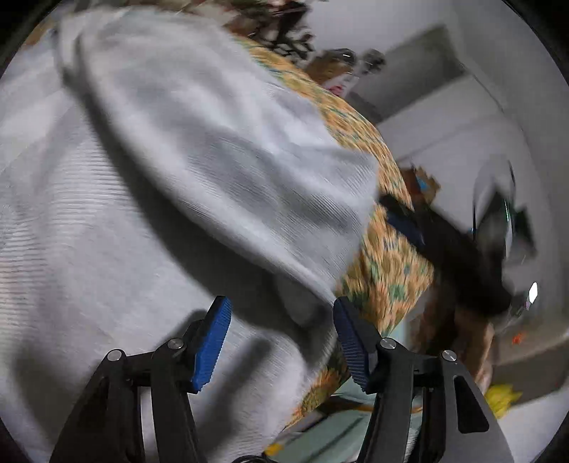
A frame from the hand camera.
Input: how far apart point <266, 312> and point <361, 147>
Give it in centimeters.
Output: 39.1 centimeters
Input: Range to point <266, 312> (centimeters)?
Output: 14.1 centimeters
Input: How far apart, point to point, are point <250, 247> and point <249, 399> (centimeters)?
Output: 9.2 centimeters
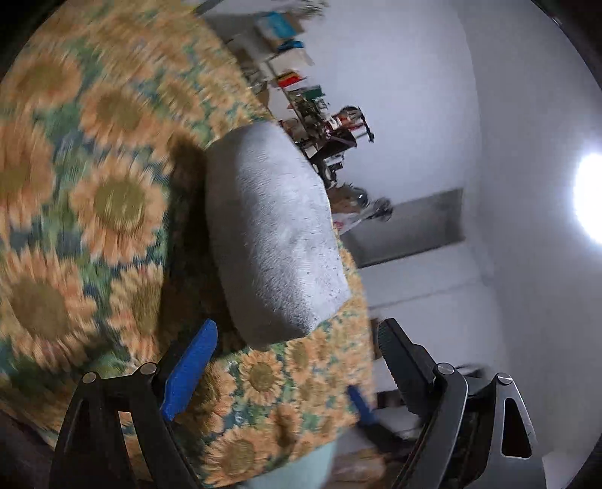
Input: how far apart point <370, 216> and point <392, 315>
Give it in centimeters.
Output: 176.8 centimeters
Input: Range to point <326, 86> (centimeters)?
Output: 202.7 centimeters
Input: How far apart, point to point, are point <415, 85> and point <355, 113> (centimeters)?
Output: 95.3 centimeters
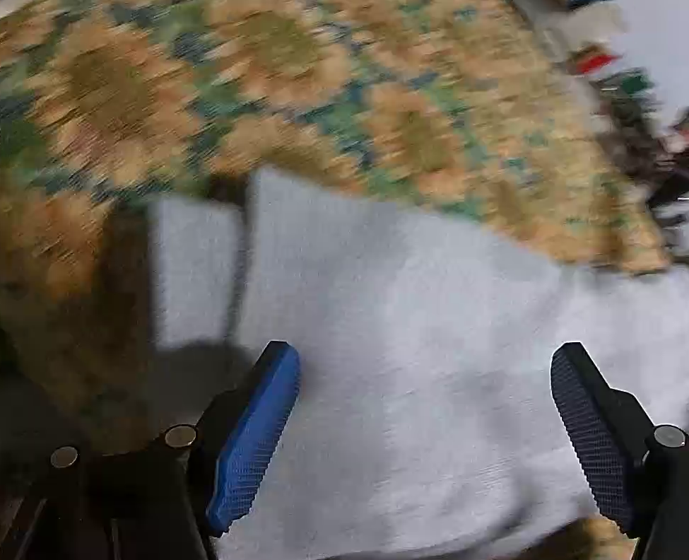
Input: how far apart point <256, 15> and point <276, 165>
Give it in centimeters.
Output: 9.1 centimeters
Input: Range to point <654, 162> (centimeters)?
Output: 171.4 centimeters
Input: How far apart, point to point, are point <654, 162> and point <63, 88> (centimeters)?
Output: 233.5 centimeters
